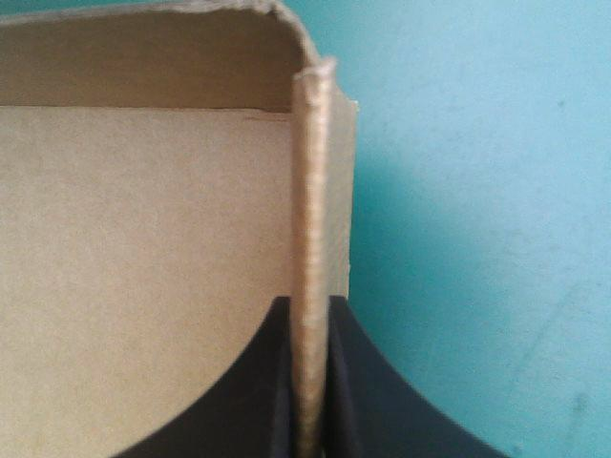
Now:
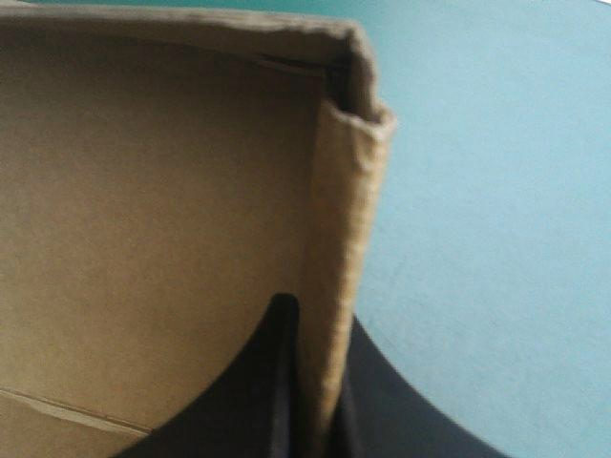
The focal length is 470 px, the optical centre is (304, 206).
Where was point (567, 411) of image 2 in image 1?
[492, 365]
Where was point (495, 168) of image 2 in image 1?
[363, 47]
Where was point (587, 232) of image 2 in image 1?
[506, 108]
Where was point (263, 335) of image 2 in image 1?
on the gripper
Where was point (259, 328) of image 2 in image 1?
on the gripper
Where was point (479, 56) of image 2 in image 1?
out of view
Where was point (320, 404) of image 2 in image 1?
on the gripper
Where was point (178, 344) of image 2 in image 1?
out of view
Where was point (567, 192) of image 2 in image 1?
[472, 54]
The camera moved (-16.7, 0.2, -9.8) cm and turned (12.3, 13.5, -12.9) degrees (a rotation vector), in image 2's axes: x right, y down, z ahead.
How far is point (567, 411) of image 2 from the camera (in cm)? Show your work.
Match in image 1: (492, 365)
Lens distortion: small
Without the rotation = (492, 365) rotated by (-12.3, -13.5, 12.9) degrees = (333, 504)
Parallax in x = 333 − 567 = -234 px
Pixels from centre = 333 − 304 = 29 px
Depth = (focal length × move right − pixels from centre × move ahead) / parallax = (470 × (-16.7) − 29 × (-9.8)) / (-234) = (-7849 − (-284.2)) / (-234) = -7564.8 / (-234) = 32.3 cm
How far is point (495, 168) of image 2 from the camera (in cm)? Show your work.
Match in image 1: (363, 47)
Lens distortion: small
Without the rotation = (363, 47) rotated by (-12.3, -13.5, 12.9) degrees = (273, 158)
Parallax in x = 273 − 495 = -222 px
Pixels from centre = 273 − 304 = -31 px
Depth = (focal length × move right − pixels from centre × move ahead) / parallax = (470 × (-16.7) − (-31) × (-9.8)) / (-222) = (-7849 − 303.8) / (-222) = -8152.8 / (-222) = 36.7 cm
